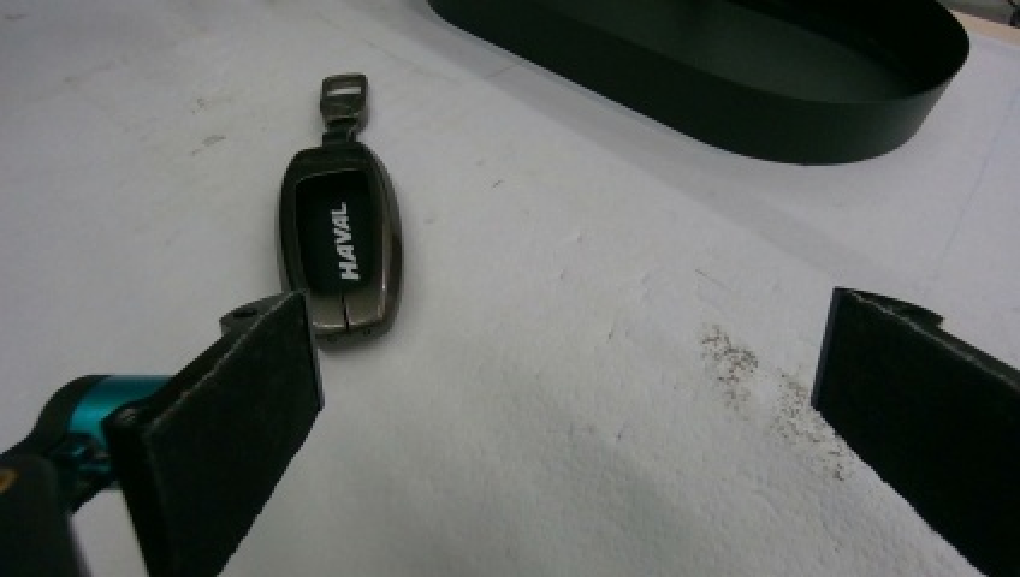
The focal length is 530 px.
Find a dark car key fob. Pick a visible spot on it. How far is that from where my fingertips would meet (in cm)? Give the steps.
Where the fingertips would meet: pixel (550, 318), depth ≈ 11.2 cm
Dark car key fob: pixel (342, 248), depth ≈ 17.5 cm
Forward = object depth − fingertip depth = 17.5 − 11.2 = 6.3 cm
Right of the fingertips ≈ -6.4 cm
Down from the fingertips ≈ -2.0 cm
Distance = √(forward² + right² + down²) = √(6.3² + (-6.4)² + (-2.0)²) = 9.2 cm
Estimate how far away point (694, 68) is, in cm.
21.1
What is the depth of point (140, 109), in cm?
24.0
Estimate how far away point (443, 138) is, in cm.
22.8
